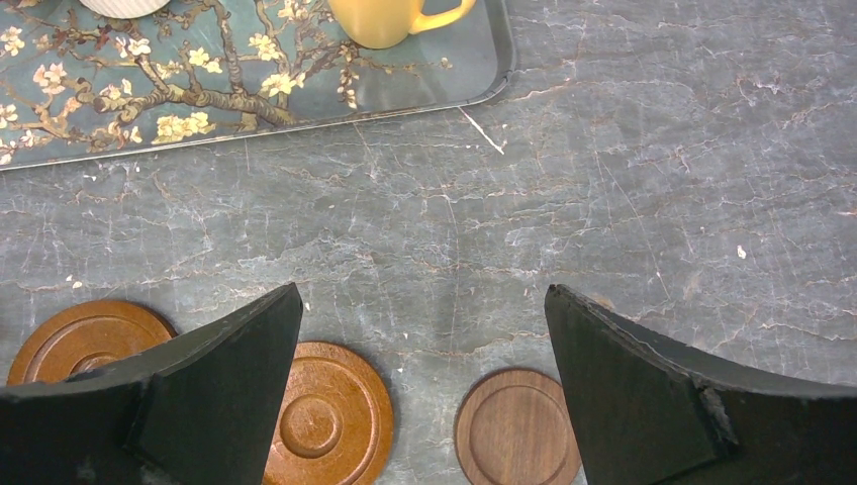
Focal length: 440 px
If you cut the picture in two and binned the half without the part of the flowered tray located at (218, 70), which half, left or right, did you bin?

Right

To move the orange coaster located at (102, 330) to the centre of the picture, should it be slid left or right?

Right

